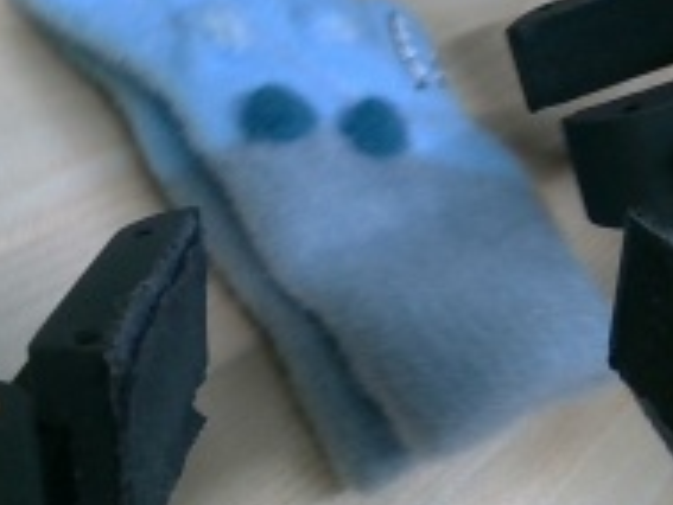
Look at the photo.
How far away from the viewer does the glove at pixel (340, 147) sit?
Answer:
Roughly 5.5 in from the viewpoint.
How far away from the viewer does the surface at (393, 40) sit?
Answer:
Roughly 6.9 in from the viewpoint.
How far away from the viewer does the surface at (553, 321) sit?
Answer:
Roughly 5.1 in from the viewpoint.
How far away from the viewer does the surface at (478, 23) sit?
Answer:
Roughly 8.8 in from the viewpoint.
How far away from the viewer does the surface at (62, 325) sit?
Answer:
Roughly 2.8 in from the viewpoint.
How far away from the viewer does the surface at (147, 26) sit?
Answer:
Roughly 5.5 in from the viewpoint.
